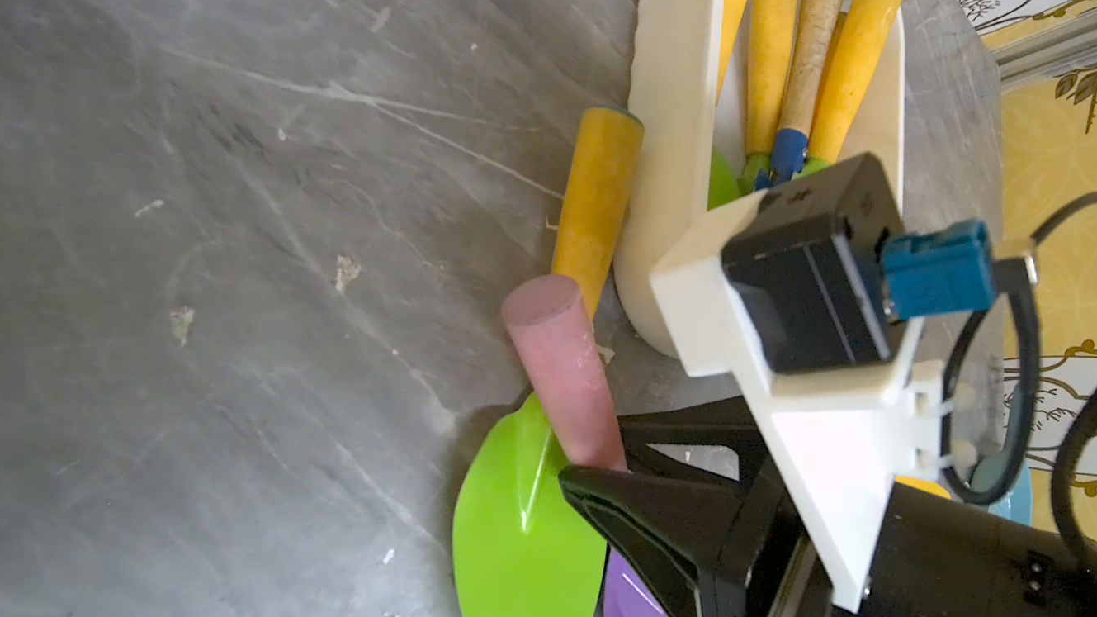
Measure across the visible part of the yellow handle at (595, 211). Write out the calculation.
True span ≈ 2.4 cm
Edges: (563, 204), (623, 218)
Span in pixels = √((623 - 563)² + (218 - 204)²) = 62 px
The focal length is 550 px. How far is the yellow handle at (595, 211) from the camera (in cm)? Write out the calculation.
Distance = focal length · true span / span in pixels = 550 · 2.4 / 62 = 21.3 cm
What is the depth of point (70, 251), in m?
0.135
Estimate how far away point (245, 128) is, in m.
0.160
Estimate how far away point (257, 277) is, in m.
0.160
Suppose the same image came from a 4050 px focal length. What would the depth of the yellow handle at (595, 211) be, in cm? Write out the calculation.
Distance = focal length · true span / span in pixels = 4050 · 2.4 / 62 = 156.8 cm
